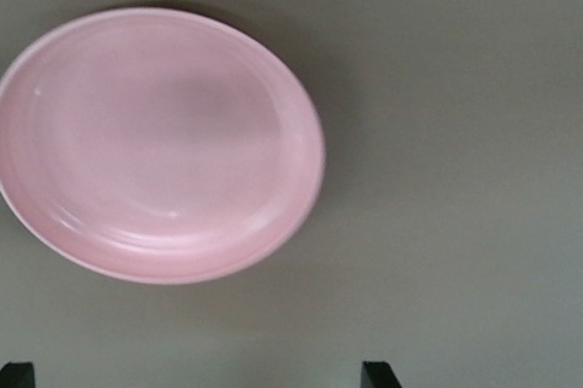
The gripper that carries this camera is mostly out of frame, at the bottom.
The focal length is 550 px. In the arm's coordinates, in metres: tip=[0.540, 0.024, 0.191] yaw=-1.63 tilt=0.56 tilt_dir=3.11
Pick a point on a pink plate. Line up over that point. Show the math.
Pink plate: pixel (155, 148)
Spot straight below the gripper: (207, 72)
Gap right in the picture ≈ -0.036 m
Gap up in the picture ≈ -0.053 m
Picture right, in the arm's axes = (cos(yaw), sin(yaw)) = (cos(-1.63), sin(-1.63)) = (-0.059, -0.998)
Picture up, in the arm's axes = (-sin(yaw), cos(yaw)) = (0.998, -0.059)
Move = gap right · picture right + gap up · picture up = -0.036 · (-0.059, -0.998) + (-0.053) · (0.998, -0.059) = (-0.051, 0.039) m
Goal = tip + move = (0.540, 0.024) + (-0.051, 0.039) = (0.489, 0.063) m
Length of the move = √((-0.051)² + 0.039²) = 0.064 m
Lined up to begin with (within 0.02 m)? 0.064 ≥ 0.02, so no
